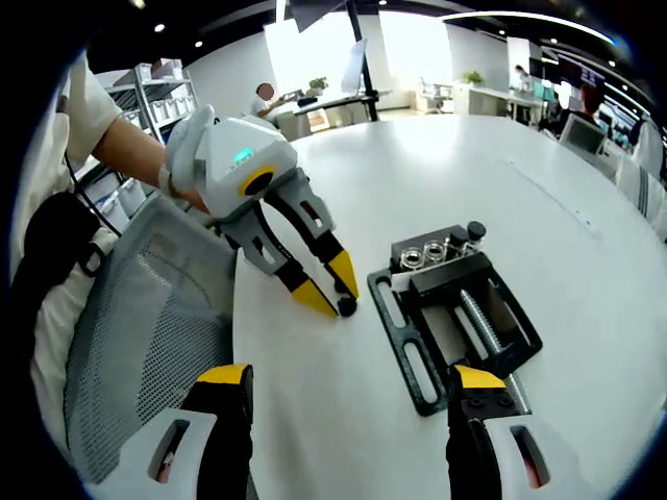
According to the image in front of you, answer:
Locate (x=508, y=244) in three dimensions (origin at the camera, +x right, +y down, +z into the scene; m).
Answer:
(0.216, -0.028, 0.236)

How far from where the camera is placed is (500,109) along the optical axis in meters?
2.581

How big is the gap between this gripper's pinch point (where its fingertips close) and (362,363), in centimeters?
6.3

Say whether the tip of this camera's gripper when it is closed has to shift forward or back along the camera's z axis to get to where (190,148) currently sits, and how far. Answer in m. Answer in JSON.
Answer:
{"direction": "back", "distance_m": 0.029}

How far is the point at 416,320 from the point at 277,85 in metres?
4.383

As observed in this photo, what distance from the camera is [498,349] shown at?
0.416 ft

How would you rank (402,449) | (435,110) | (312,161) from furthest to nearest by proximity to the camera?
(435,110) → (312,161) → (402,449)

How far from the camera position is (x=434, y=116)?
69.8 cm

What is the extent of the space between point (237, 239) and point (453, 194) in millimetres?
324

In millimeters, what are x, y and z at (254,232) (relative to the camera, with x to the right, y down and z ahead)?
(-76, -27, 172)

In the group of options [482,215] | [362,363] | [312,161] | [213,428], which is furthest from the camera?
[312,161]

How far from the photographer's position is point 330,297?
0.233 m

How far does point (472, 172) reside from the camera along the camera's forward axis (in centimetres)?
36.3

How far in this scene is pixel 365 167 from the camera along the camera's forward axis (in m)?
0.422

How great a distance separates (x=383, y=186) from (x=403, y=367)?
0.964 ft

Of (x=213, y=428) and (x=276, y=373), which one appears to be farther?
(x=276, y=373)

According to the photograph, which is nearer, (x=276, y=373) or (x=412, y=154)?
(x=276, y=373)

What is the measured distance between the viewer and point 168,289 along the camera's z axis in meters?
0.225

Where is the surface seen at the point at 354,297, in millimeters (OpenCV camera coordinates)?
(9, 31, 214)

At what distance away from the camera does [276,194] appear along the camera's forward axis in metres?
0.173

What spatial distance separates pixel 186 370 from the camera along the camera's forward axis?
0.573ft

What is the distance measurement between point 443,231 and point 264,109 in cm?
354.6

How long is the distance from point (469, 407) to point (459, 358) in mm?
65

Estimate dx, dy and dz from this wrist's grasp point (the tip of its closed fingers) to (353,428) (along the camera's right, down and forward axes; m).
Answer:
(0.003, 0.071, 0.019)

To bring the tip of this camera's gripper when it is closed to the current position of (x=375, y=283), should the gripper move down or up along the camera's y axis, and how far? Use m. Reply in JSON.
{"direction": "up", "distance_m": 0.043}

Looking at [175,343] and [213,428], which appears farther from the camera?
[175,343]

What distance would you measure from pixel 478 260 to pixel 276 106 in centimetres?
356.8
